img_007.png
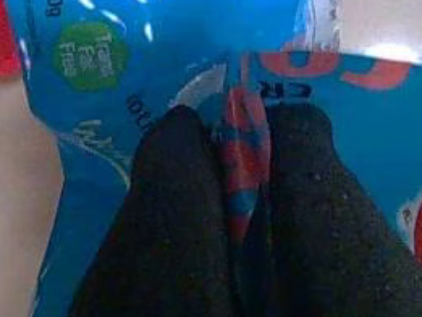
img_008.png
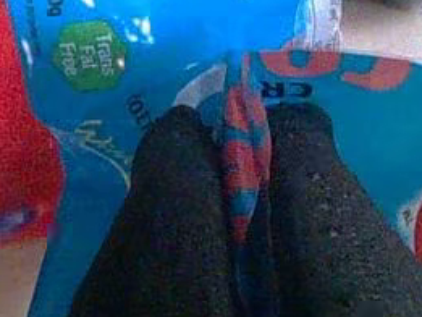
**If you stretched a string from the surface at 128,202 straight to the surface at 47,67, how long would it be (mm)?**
52 mm

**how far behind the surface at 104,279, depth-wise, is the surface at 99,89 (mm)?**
51 mm

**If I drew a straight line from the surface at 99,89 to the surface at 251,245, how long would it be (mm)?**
56 mm

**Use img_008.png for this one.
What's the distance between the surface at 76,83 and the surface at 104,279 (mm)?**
58 mm

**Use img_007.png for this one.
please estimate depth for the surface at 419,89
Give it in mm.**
104 mm

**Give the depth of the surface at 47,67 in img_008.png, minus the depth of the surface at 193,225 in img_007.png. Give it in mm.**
47 mm

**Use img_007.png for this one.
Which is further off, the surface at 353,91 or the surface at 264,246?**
the surface at 353,91

